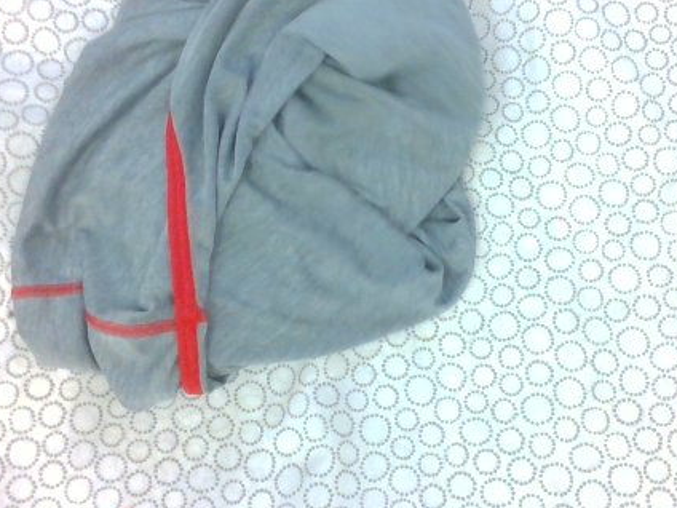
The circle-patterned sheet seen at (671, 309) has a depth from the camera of 0.44 m.
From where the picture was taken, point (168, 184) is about 0.41 m away.
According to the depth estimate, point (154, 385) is 0.42 m from the camera.
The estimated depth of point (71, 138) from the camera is 0.42 m.
